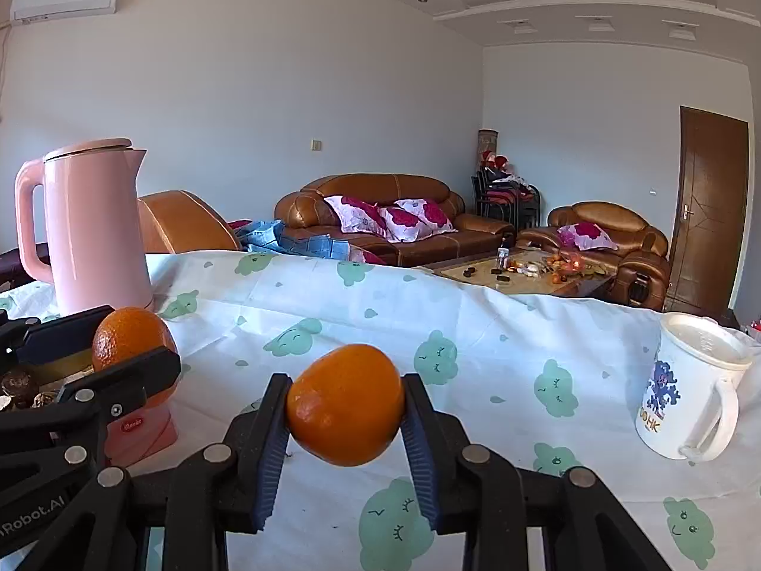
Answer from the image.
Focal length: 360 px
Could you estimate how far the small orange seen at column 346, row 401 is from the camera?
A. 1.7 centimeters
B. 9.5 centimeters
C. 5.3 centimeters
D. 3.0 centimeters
B
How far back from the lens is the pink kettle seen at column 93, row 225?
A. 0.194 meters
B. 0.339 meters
B
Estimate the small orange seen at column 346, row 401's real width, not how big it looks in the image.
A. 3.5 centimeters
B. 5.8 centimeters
A
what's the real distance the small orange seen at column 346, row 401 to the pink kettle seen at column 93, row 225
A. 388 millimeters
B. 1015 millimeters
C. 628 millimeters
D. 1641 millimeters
A
